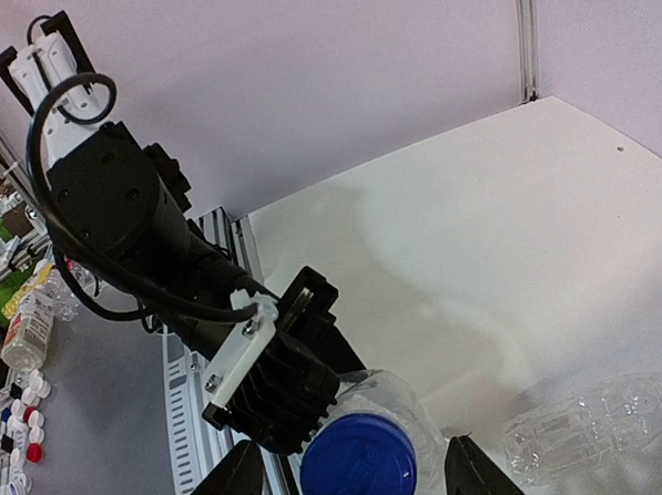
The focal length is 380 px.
- What's the distance to the blue-capped bottle at 375,459 from the camera position?
a: 396 millimetres
b: 868 millimetres
c: 181 millimetres
d: 83 millimetres
- d
